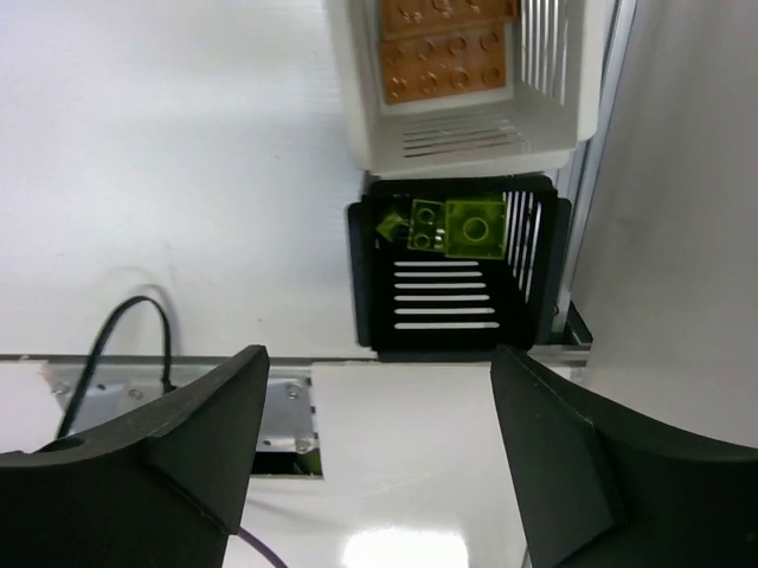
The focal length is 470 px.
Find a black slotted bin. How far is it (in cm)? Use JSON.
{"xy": [428, 307], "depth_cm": 24.4}
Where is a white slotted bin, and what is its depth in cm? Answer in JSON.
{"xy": [522, 127], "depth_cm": 20.1}
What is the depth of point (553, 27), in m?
0.180
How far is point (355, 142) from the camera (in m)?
0.166
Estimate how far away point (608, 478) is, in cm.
7.4
